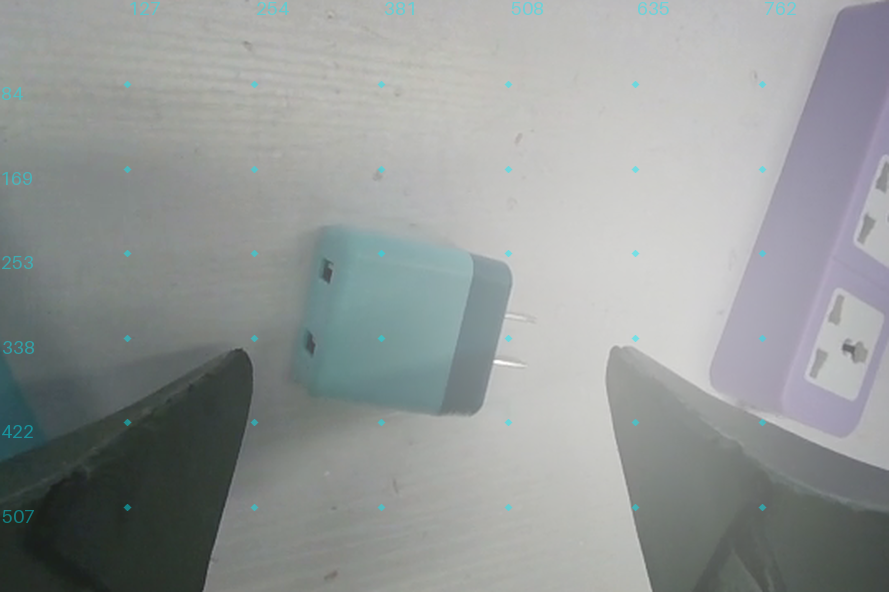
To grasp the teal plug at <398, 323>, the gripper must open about 1.9 inches.
